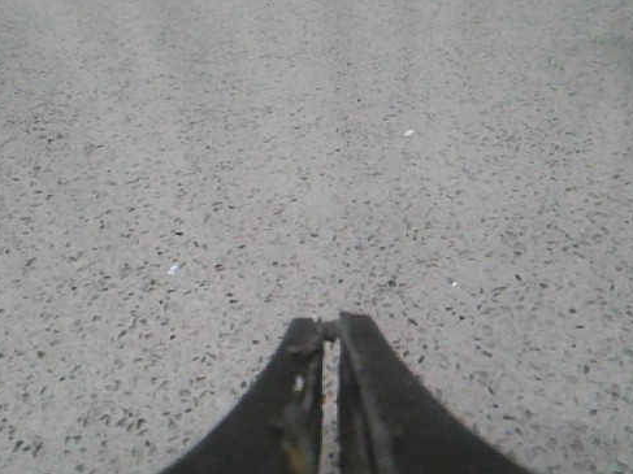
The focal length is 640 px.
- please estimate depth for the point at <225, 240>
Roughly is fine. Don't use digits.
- twenty-two centimetres
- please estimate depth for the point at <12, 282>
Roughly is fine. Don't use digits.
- twenty-one centimetres
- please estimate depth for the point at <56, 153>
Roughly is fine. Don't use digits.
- twenty-seven centimetres
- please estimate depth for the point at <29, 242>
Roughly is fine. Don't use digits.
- twenty-two centimetres
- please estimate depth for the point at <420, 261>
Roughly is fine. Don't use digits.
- twenty-one centimetres
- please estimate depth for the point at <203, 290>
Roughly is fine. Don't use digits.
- twenty centimetres
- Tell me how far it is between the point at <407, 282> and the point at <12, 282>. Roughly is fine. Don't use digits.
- twelve centimetres
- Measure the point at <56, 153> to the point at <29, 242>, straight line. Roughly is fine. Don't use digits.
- six centimetres
